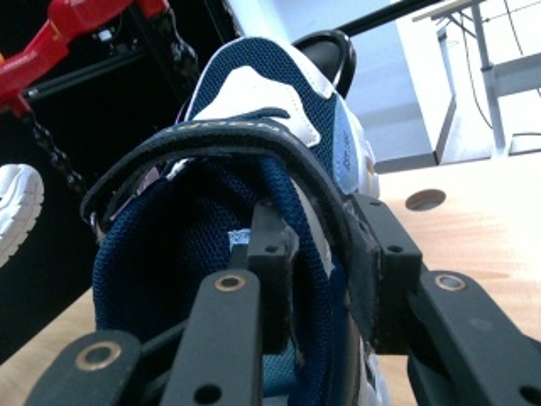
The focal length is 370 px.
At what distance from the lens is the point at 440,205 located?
0.430 metres

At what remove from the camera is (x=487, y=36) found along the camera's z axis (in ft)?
4.637

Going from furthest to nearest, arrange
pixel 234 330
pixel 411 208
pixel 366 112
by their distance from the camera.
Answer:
pixel 366 112, pixel 411 208, pixel 234 330

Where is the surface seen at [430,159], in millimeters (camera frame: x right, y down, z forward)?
(794, -214, 1785)

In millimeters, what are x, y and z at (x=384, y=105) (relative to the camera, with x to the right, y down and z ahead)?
(550, -467, 1739)

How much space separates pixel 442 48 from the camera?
210.3 centimetres

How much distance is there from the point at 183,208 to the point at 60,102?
1383 millimetres

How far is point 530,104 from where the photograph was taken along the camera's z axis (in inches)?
72.44

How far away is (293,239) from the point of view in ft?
0.296

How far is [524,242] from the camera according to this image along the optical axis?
32.7 centimetres

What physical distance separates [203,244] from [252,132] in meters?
0.049

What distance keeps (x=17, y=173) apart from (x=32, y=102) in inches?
38.14

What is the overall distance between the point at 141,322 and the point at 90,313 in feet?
1.812

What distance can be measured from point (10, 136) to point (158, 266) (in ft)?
4.200

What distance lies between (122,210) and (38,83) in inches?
54.58

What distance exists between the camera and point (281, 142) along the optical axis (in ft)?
0.305

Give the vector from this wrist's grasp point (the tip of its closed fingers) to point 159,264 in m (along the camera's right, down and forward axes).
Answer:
(-0.051, 0.015, 0.016)

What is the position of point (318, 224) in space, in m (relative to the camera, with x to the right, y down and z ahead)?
(0.013, 0.006, 0.101)

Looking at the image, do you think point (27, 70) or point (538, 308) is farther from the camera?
point (27, 70)

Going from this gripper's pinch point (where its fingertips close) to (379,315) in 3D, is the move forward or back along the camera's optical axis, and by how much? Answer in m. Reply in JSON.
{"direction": "back", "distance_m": 0.034}

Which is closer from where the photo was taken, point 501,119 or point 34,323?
point 34,323

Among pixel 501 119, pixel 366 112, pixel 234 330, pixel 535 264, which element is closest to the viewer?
pixel 234 330

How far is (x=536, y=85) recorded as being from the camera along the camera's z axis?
1.450 m

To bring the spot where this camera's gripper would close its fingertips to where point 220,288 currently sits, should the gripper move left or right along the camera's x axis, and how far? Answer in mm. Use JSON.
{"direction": "left", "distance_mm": 23}

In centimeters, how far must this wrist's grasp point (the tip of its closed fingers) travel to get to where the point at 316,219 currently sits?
1.1

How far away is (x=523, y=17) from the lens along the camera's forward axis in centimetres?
160.1
